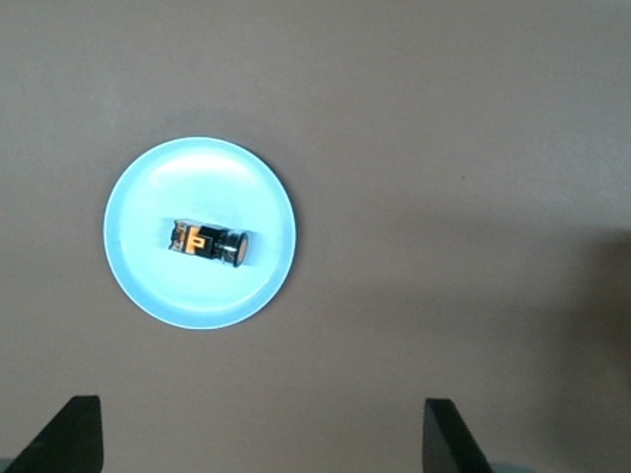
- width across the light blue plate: 18.7 cm
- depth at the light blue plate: 53.5 cm
